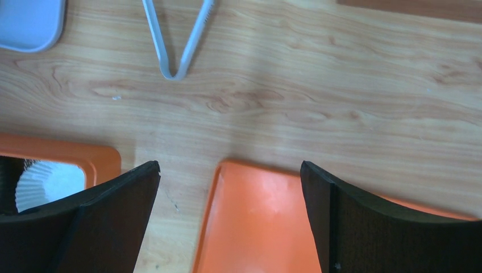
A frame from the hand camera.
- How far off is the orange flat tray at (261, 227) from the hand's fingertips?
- approximately 0.17 metres
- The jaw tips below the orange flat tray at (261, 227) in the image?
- no
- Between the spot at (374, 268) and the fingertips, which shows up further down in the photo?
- the spot at (374, 268)
